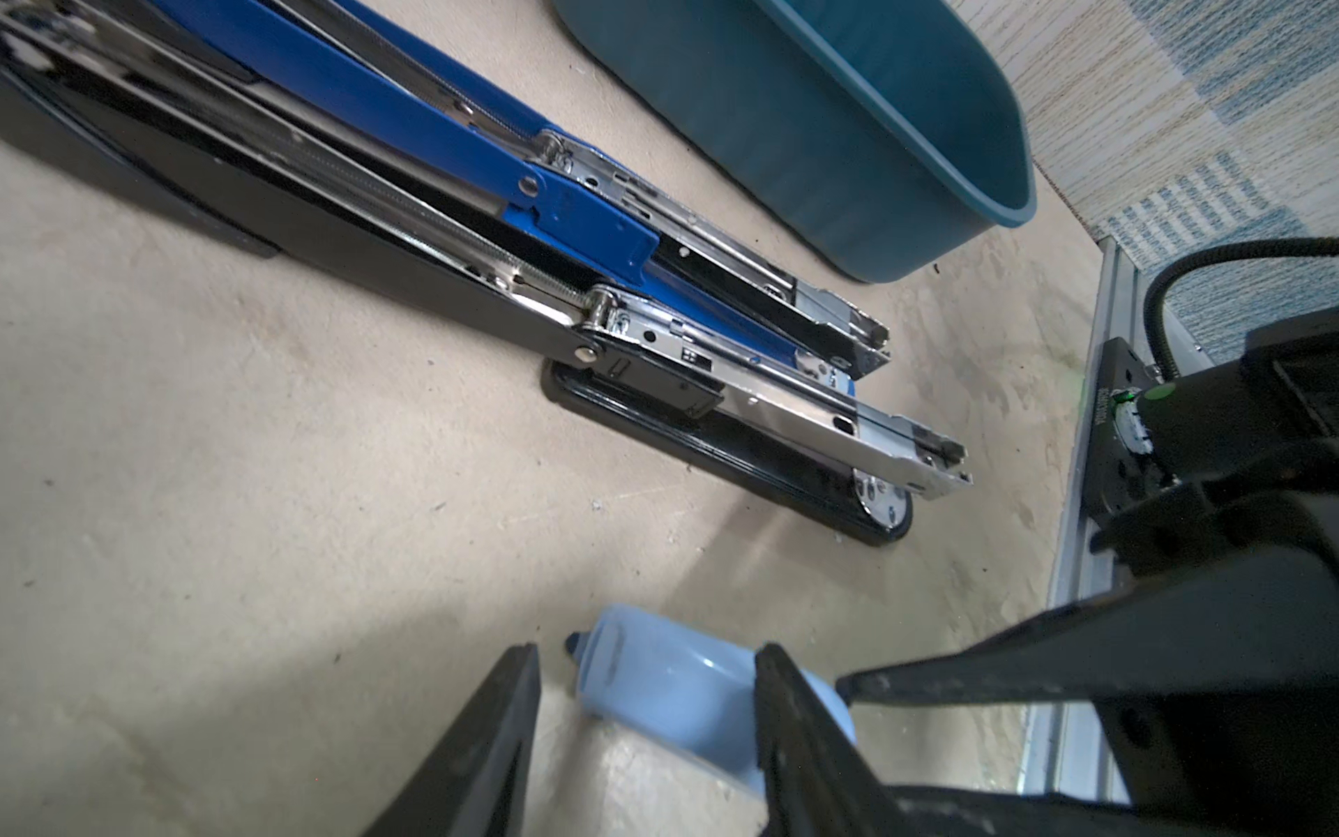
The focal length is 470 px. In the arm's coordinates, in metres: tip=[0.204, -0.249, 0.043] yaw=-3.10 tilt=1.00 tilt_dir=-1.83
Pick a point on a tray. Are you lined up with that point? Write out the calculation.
Tray: at (797, 132)
Spot straight below the gripper: (620, 673)
Offset right in the image ≈ 0.065 m
Offset up in the image ≈ 0.177 m
Image right, in the arm's axes = (cos(yaw), sin(yaw)) = (cos(-3.10), sin(-3.10)) = (-0.999, -0.042)
Image up, in the arm's axes = (-sin(yaw), cos(yaw)) = (0.042, -0.999)
Move = offset right · image right + offset up · image up = 0.065 · (-0.999, -0.042) + 0.177 · (0.042, -0.999) = (-0.058, -0.180) m
Target = tip + move = (0.204, -0.249) + (-0.058, -0.180) = (0.146, -0.429) m
Distance to move = √((-0.058)² + (-0.180)²) = 0.189 m
Lined up (within 0.02 m)? 0.189 ≥ 0.02, so no
